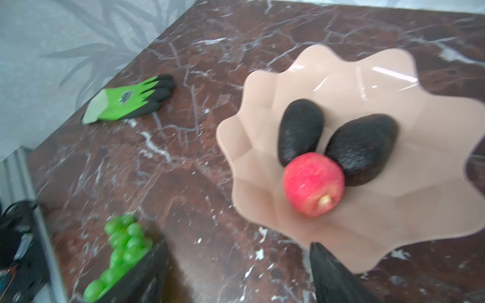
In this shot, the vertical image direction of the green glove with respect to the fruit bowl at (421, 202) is up.
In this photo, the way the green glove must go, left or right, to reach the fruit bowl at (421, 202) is right.
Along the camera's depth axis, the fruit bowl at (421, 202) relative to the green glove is closer.
